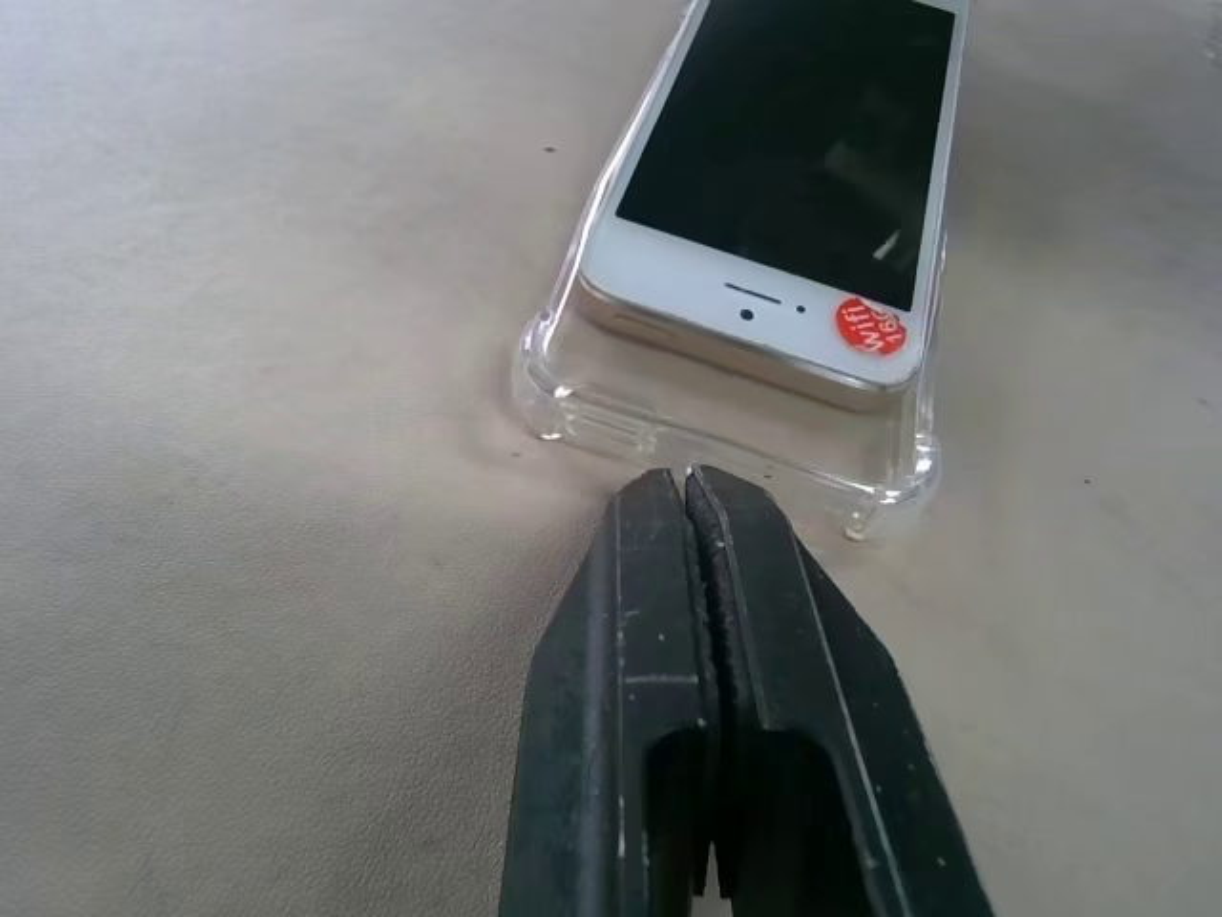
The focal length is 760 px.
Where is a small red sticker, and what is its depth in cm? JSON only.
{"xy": [871, 329], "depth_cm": 11.4}
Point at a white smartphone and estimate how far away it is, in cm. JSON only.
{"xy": [766, 230], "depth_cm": 12.2}
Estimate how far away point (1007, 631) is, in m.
0.11
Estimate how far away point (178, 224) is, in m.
0.12
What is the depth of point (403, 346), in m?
0.11
